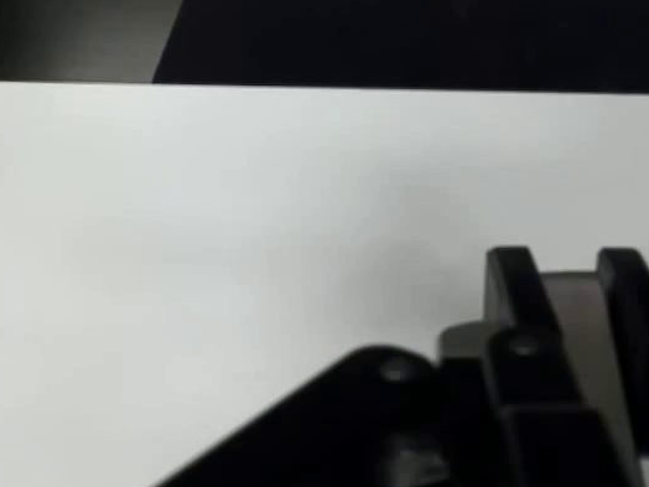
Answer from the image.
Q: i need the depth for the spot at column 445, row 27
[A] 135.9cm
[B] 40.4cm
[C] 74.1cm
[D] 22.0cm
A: B
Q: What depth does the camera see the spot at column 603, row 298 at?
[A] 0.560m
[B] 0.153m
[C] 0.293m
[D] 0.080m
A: B
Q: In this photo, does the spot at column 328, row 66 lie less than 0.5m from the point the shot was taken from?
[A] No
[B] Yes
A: B
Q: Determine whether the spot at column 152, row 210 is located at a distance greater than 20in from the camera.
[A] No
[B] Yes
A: A
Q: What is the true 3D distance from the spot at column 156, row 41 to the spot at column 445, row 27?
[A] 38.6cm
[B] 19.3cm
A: A
